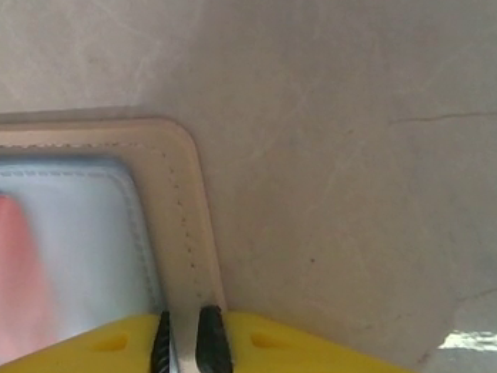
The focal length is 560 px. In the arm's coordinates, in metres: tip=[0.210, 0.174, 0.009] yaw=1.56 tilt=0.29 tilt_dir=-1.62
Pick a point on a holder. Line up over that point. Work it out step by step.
Holder: at (180, 198)
Where the gripper would land: (190, 336)
Gap right in the picture ≈ -0.001 m
Gap up in the picture ≈ 0.026 m
Picture right, in the arm's axes = (cos(yaw), sin(yaw)) = (cos(1.56), sin(1.56)) = (0.011, 1.000)
Picture up, in the arm's axes = (-sin(yaw), cos(yaw)) = (-1.000, 0.011)
Move = gap right × picture right + gap up × picture up = -0.001 × (0.011, 1.000) + 0.026 × (-1.000, 0.011) = (-0.026, -0.001) m
Goal = tip + move = (0.210, 0.174) + (-0.026, -0.001) = (0.184, 0.173) m
Distance to move = √((-0.026)² + (-0.001)²) = 0.026 m
Already lined up (within 0.02 m)? 0.026 ≥ 0.02, so no
